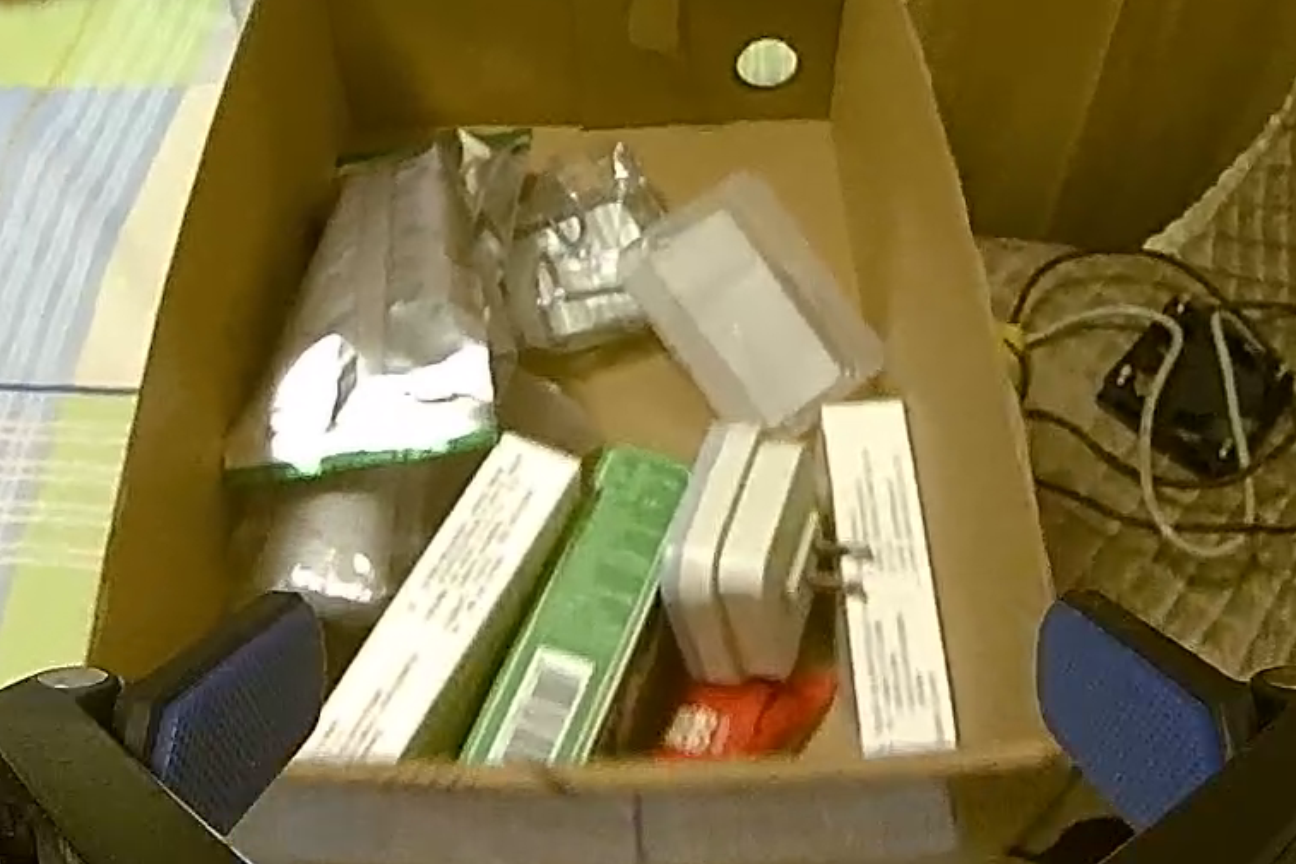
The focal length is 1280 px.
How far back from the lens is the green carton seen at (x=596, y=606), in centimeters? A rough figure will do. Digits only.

34

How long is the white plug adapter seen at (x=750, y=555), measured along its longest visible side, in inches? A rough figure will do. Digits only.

3

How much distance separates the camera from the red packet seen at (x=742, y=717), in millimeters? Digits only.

362

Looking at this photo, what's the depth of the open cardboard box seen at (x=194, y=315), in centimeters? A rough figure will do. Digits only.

34

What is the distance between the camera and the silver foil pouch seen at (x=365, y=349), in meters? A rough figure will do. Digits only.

0.37

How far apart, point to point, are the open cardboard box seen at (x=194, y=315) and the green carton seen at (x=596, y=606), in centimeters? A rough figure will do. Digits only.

14

